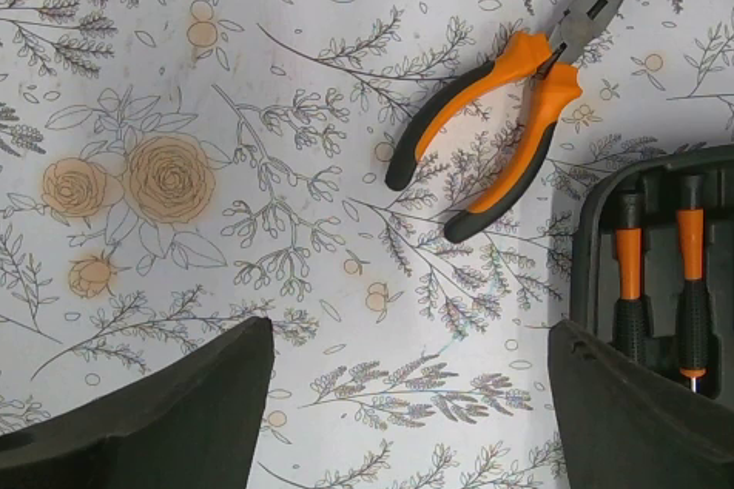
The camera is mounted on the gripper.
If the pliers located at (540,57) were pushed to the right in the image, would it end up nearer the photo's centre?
no
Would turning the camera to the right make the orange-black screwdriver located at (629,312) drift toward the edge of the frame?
no
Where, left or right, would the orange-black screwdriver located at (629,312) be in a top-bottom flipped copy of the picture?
right
